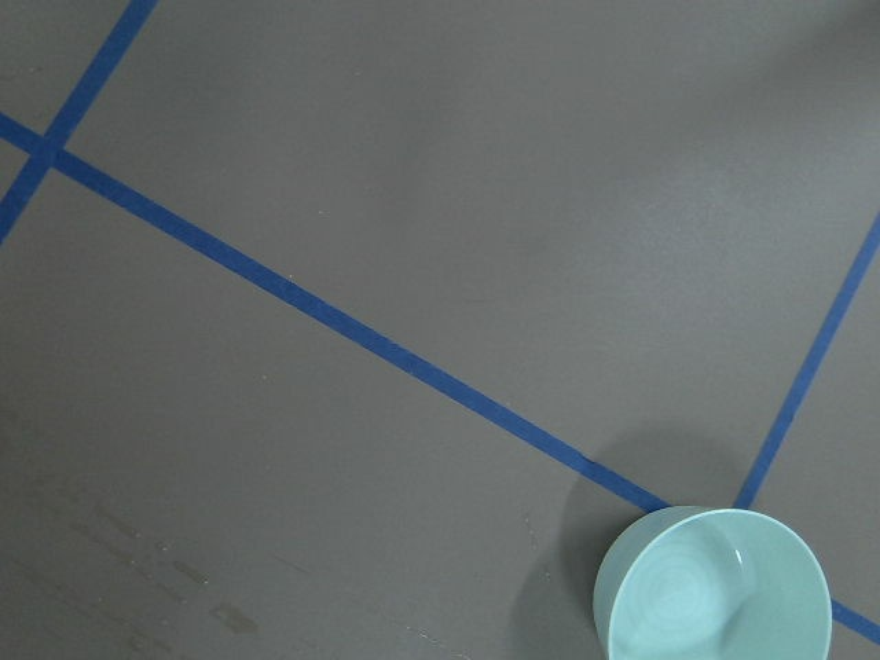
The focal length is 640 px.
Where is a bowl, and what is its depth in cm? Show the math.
Pixel: (697, 583)
Endpoints: (596, 583), (825, 583)
Span in pixels = 825 - 596 = 229 px
Physical span ≈ 11.3 cm
Distance = focal length · physical span / span in pixels = 640 · 11.3 / 229 = 31.6 cm
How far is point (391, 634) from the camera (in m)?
0.31
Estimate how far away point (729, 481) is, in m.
0.34
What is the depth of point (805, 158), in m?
0.35
